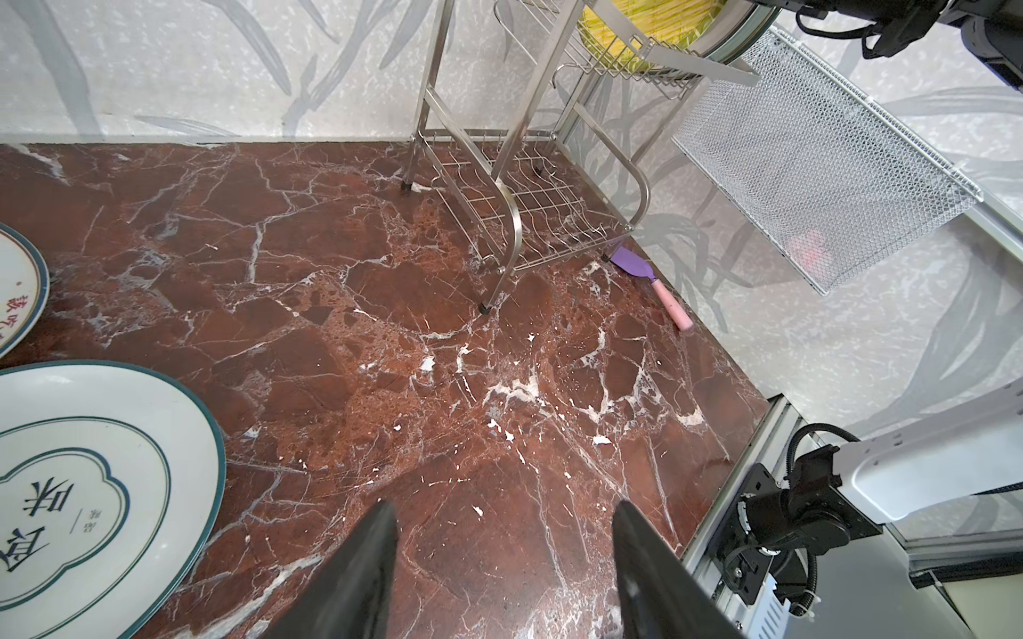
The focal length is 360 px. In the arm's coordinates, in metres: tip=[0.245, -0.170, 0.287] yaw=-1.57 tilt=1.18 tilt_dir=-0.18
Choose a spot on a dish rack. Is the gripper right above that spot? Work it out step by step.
Dish rack: at (502, 169)
Going straight down, the gripper lands at: (368, 594)
Offset right in the picture ≈ 0.041 m
Offset up in the picture ≈ 0.347 m
Picture right, in the arm's axes = (cos(yaw), sin(yaw)) = (cos(-1.57), sin(-1.57)) = (0.001, -1.000)
Picture up, in the arm's axes = (-sin(yaw), cos(yaw)) = (1.000, 0.001)
Move = offset right · picture right + offset up · picture up = 0.041 · (0.001, -1.000) + 0.347 · (1.000, 0.001) = (0.347, -0.041) m
New position = tip + move = (0.245, -0.170) + (0.347, -0.041) = (0.592, -0.211) m
Length of the move = √(0.347² + (-0.041)²) = 0.349 m
Lined up (within 0.02 m)? 0.349 ≥ 0.02, so no
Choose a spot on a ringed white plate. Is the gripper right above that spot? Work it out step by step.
Ringed white plate: at (112, 444)
Going straight down, the gripper lands at: (368, 594)
Offset right in the picture ≈ -0.209 m
Offset up in the picture ≈ 0.085 m
Picture right, in the arm's axes = (cos(yaw), sin(yaw)) = (cos(-1.57), sin(-1.57)) = (0.001, -1.000)
Picture up, in the arm's axes = (-sin(yaw), cos(yaw)) = (1.000, 0.001)
Move = offset right · picture right + offset up · picture up = -0.209 · (0.001, -1.000) + 0.085 · (1.000, 0.001) = (0.085, 0.209) m
New position = tip + move = (0.245, -0.170) + (0.085, 0.209) = (0.330, 0.039) m
Length of the move = √(0.085² + 0.209²) = 0.226 m
Lined up (within 0.02 m)? 0.226 ≥ 0.02, so no
